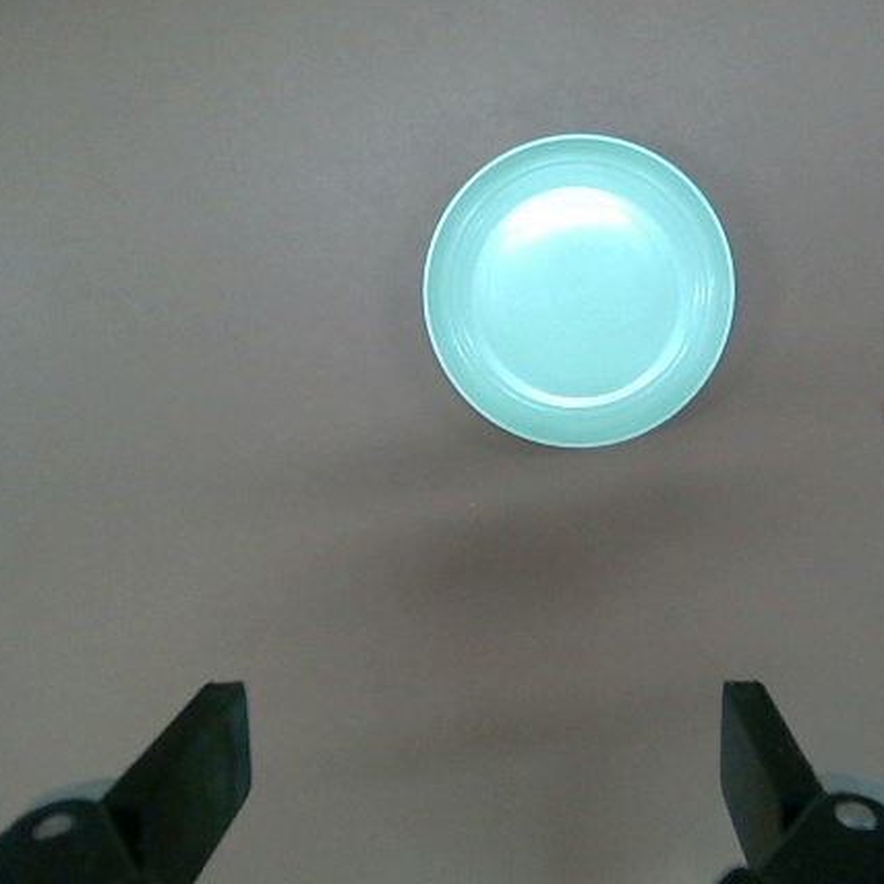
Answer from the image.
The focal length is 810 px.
what's the forward distance to the green plate at (576, 290) from the fingertips along the gripper's axis
Reply in plain English. If it isn't there, say 'not visible'. 37.0 centimetres in the pointing direction.
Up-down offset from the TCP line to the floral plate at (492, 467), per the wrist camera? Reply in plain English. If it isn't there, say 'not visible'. not visible
